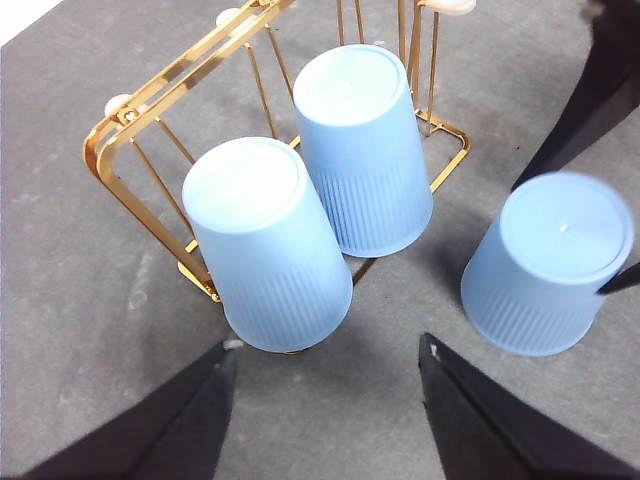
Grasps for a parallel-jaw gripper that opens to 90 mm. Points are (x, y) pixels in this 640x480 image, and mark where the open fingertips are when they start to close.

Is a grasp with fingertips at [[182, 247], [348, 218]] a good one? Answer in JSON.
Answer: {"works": true}

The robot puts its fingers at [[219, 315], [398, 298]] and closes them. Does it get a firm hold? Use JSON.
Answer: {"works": false, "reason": "misses"}

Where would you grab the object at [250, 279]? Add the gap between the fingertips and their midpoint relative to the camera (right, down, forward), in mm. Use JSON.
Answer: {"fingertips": [[191, 280], [342, 200]], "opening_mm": 83, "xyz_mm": [-29, 0, 222]}

